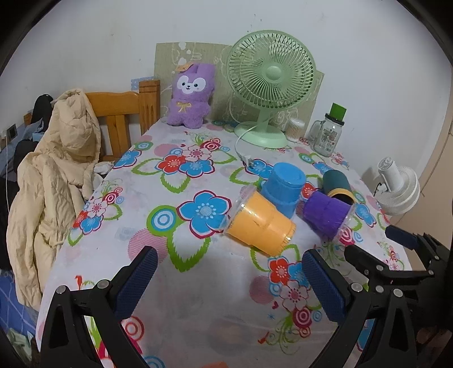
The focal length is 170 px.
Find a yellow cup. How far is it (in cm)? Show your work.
Location: (254, 220)
Opposite edges: (244, 242), (275, 206)
Apparent size = √((275 - 244)² + (242 - 206)²) = 48 px
Real size ≈ 5.8 cm
Distance from the camera = focal length × real size / apparent size = 170 × 5.8 / 48 = 20.5 cm
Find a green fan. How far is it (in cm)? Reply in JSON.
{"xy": [271, 68], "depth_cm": 29.5}
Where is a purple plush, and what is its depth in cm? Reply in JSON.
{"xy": [192, 86], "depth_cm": 43.5}
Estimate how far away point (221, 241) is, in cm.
23.3
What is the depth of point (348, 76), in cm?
42.6
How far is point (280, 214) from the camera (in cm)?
20.9
